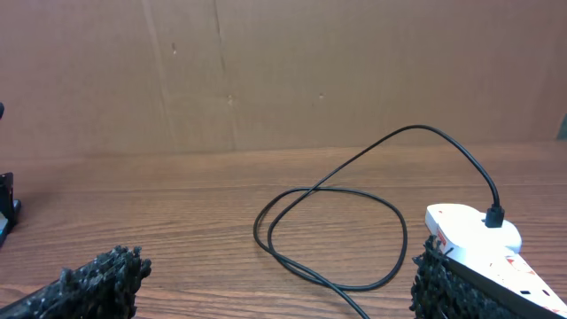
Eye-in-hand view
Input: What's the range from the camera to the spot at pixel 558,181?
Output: 44.7 cm.
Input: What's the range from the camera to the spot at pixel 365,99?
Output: 58.6 cm.
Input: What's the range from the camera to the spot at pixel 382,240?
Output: 35.9 cm.
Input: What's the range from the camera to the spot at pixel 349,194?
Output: 45.8 cm.
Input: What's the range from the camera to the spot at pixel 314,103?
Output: 59.8 cm.
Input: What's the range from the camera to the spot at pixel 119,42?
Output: 58.3 cm.
